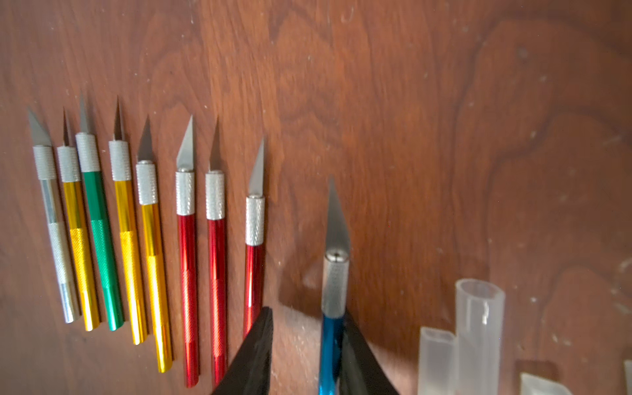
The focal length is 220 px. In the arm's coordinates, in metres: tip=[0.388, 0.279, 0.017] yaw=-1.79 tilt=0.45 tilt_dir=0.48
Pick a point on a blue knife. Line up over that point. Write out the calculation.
Blue knife: at (333, 290)
Where the gripper would land: (311, 309)
Error right in the image ≈ 0.011 m
Error up in the image ≈ 0.013 m
Image right, in the arm's axes = (cos(yaw), sin(yaw)) = (cos(-1.79), sin(-1.79)) = (-0.217, -0.976)
Image up, in the arm's axes = (-sin(yaw), cos(yaw)) = (0.976, -0.217)
Move = error right × image right + error up × image up = 0.011 × (-0.217, -0.976) + 0.013 × (0.976, -0.217) = (0.010, -0.014) m
Goal = tip + move = (0.388, 0.279) + (0.010, -0.014) = (0.398, 0.265) m
Length of the move = √(0.010² + (-0.014)²) = 0.017 m
Lined up before the move (within 0.02 m)? 0.017 < 0.02, so yes
